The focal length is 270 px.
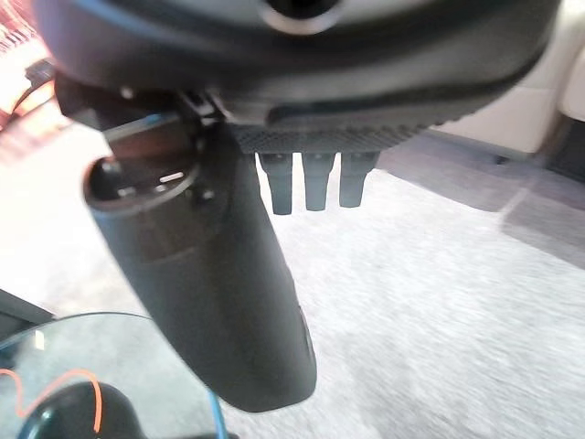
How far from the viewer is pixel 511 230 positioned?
585mm

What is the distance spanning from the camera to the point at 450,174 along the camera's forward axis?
0.730m

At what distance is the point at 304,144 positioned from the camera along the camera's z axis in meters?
0.074

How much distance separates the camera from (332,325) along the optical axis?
59.4 centimetres

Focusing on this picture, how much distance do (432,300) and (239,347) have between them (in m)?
0.579

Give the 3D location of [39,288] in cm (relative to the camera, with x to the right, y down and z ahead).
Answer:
(-90.1, 21.2, 98.9)

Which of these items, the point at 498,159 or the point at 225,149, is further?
the point at 498,159

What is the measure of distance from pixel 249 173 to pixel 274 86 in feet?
0.071

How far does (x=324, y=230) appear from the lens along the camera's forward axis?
0.762 metres

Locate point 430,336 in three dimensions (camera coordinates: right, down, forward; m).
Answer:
(0.260, 0.200, 0.519)

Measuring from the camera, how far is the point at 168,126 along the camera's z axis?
0.056 metres

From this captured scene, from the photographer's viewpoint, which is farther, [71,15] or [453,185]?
[453,185]

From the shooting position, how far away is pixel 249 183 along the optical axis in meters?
0.066

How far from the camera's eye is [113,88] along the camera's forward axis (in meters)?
0.053

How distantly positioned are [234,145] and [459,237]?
2.222 ft

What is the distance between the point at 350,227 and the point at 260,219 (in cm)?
68.6

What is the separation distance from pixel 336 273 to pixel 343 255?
0.051 meters

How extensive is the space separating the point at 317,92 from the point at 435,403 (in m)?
0.562

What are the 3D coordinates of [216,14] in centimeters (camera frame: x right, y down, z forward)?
(-1.1, -3.2, 4.1)

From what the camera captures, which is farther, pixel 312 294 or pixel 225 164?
pixel 312 294

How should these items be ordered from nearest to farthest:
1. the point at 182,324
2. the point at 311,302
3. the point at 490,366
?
the point at 182,324
the point at 490,366
the point at 311,302

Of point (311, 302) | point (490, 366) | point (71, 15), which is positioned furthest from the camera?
point (311, 302)

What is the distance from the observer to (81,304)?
2.876 feet
